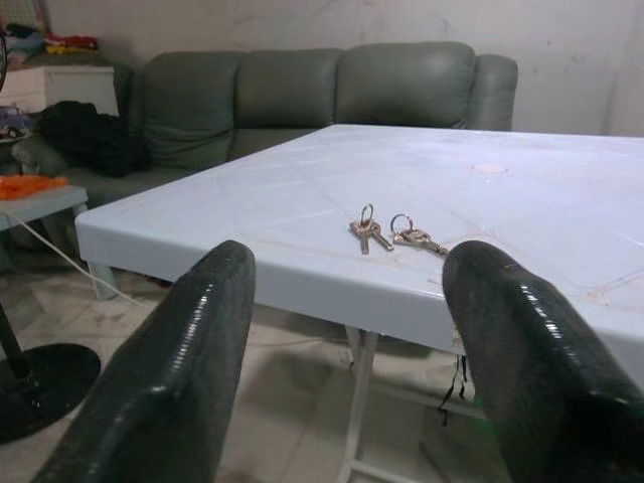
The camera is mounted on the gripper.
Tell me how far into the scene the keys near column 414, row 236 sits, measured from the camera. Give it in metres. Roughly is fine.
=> The range from the camera to the keys near column 414, row 236 is 0.35 m.
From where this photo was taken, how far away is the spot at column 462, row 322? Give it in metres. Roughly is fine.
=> The spot at column 462, row 322 lies at roughly 0.10 m from the camera.
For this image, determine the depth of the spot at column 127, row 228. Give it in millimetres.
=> Along the camera's viewing axis, the spot at column 127, row 228 is 376 mm out.
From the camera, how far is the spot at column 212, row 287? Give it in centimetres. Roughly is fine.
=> The estimated depth of the spot at column 212, row 287 from the camera is 7 cm.
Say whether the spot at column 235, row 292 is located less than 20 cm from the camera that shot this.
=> Yep.
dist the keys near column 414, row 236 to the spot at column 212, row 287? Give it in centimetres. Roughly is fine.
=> Going straight from the keys near column 414, row 236 to the spot at column 212, row 287 covers 29 cm.
